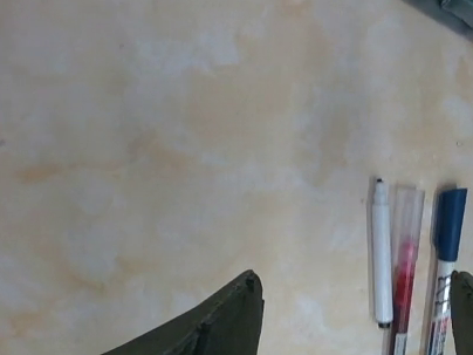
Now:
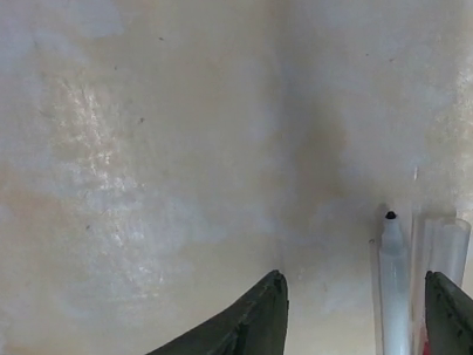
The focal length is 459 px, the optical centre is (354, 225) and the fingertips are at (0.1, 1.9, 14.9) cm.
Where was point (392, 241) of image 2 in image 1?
[380, 200]
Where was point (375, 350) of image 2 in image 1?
[364, 282]
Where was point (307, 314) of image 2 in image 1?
[317, 250]
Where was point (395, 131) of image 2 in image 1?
[378, 132]
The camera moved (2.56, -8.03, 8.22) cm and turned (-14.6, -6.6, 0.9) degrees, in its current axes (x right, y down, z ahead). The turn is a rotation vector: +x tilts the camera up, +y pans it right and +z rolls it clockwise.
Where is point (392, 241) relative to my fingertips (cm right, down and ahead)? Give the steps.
Same point in image 1: (380, 200)
Lens distortion: small
Without the rotation = (380, 200) rotated by (14.6, 6.6, -0.9) degrees = (435, 76)
Disparity in y = 76 - 241 = -165 px
Pixels from centre = 76 - 225 = -149 px
Depth = (focal length * move down - pixels from centre * move ahead) / disparity = (459 * (-8.03) - (-149) * 8.22) / (-165) = (-3685.77 - (-1224.78)) / (-165) = -2460.99 / (-165) = 14.9 cm
Right of the camera = (x - centre x) * depth / focal length = (392 - 354) * 14.9 / 459 = 1.2 cm
Down from the camera = (y - centre y) * depth / focal length = (241 - 225) * 14.9 / 459 = 0.5 cm
From the fingertips = (right, down, depth) - fingertips = (1.2, 0.5, 14.9) - (0.1, 1.9, 14.9) = (1.1, -1.4, 0.0) cm
Is that point where the fingertips would close? maybe
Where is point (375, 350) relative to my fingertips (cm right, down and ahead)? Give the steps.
Same point in image 1: (364, 282)
Lens distortion: small
Without the rotation = (364, 282) rotated by (14.6, 6.6, -0.9) degrees = (418, 164)
Disparity in y = 164 - 350 = -186 px
Pixels from centre = 164 - 225 = -61 px
Depth = (focal length * move down - pixels from centre * move ahead) / disparity = (459 * (-8.03) - (-61) * 8.22) / (-186) = (-3685.77 - (-501.42)) / (-186) = -3184.35 / (-186) = 17.1 cm
Right of the camera = (x - centre x) * depth / focal length = (375 - 354) * 17.1 / 459 = 0.8 cm
Down from the camera = (y - centre y) * depth / focal length = (350 - 225) * 17.1 / 459 = 4.7 cm
From the fingertips = (right, down, depth) - fingertips = (0.8, 4.7, 17.1) - (0.1, 1.9, 14.9) = (0.7, 2.8, 2.2) cm
Is that point where the fingertips would close? no
